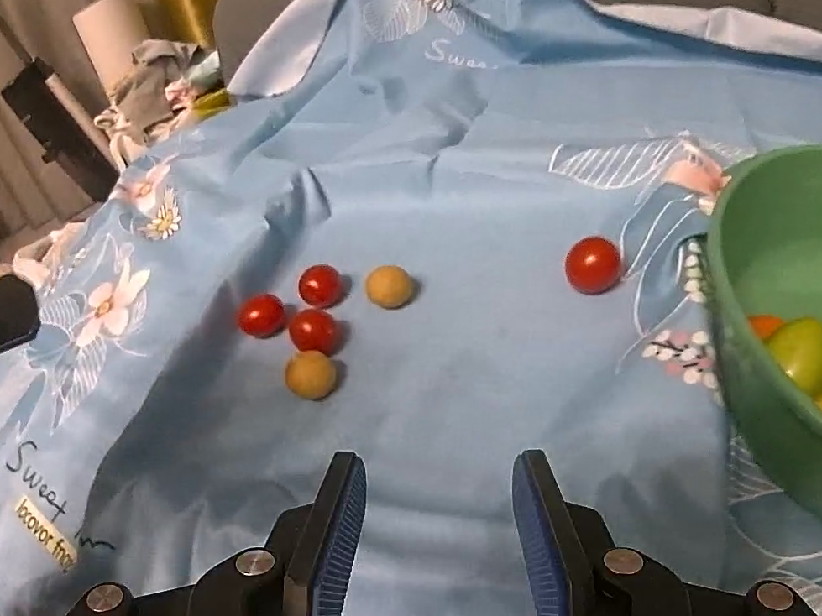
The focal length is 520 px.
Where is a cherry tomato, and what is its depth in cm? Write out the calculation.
Location: (593, 262)
Endpoints: (593, 237), (593, 294)
Apparent size = 294 − 237 = 57 px
True size ≈ 3.1 cm
Depth = focal length × true size / apparent size = 520 × 3.1 / 57 = 28.3 cm
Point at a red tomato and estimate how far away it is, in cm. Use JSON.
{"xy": [312, 330], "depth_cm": 27.9}
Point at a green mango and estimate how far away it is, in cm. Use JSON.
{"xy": [803, 349], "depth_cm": 16.1}
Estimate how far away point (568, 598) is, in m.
0.071
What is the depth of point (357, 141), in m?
0.415
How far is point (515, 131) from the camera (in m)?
0.402
